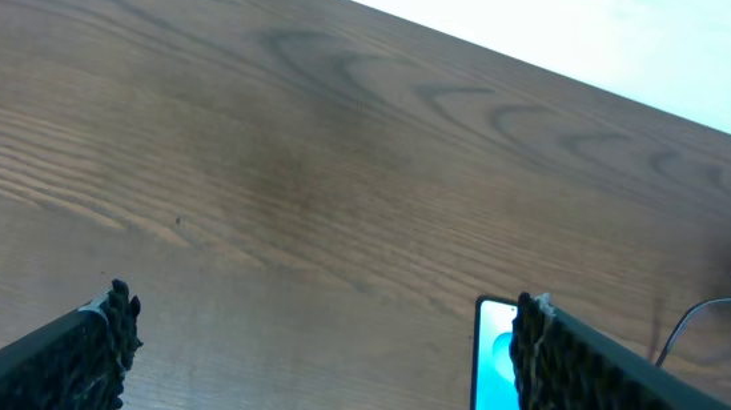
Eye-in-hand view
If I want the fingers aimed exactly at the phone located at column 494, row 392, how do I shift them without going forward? 16.0 centimeters to the right; 29.9 centimeters down.
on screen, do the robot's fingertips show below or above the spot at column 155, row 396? Above.
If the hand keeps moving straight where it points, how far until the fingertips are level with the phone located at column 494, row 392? 20.6 centimeters.
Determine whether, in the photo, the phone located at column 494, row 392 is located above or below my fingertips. Below.
